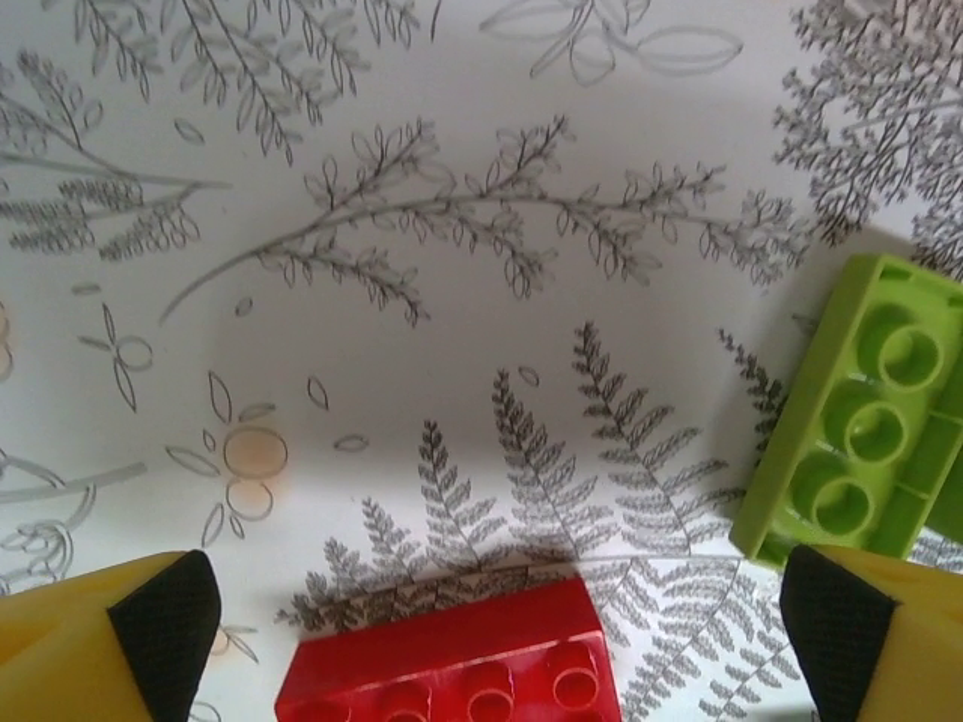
1. Turn the picture a quarter turn clockwise: would the red brick at x=453, y=668 be above or below the lime green brick at x=865, y=429?
above
2. To grab the lime green brick at x=865, y=429, should the gripper move toward the right or left side of the image?
right
3. Treating the image as a 2D array with row 0 at the bottom, is the red brick at x=453, y=668 in a higher-numbered row than the lime green brick at x=865, y=429?
no
4. Taking image rows numbered from the top, is the row of the lime green brick at x=865, y=429 minus the row of the red brick at x=453, y=668 positive or negative?
negative
